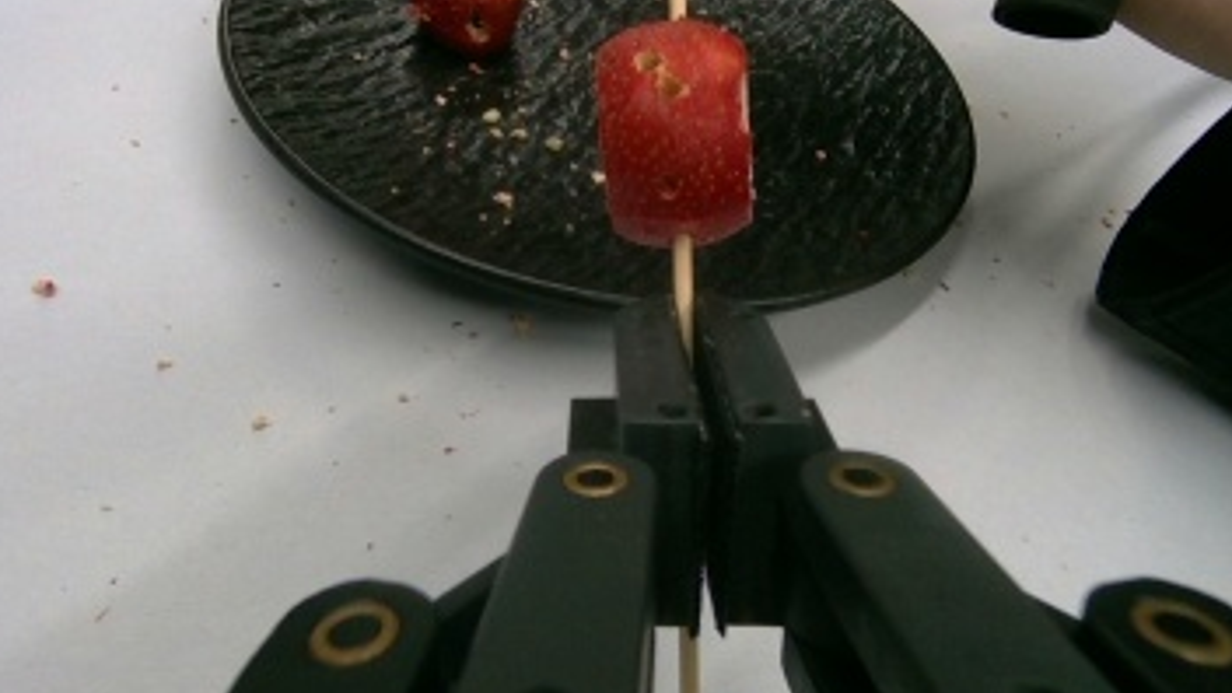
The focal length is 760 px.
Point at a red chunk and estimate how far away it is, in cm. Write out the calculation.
Location: (673, 61)
Opposite edges: (670, 23), (679, 233)
Apparent size = sqrt((679 - 670)**2 + (233 - 23)**2) = 210 px
Real size ~ 2.3 cm
Depth = focal length * real size / apparent size = 760 * 2.3 / 210 = 8.3 cm
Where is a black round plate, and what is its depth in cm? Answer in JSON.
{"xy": [365, 103], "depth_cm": 18.9}
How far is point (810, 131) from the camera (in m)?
0.22
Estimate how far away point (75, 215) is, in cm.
16.9
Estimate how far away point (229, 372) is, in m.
0.15
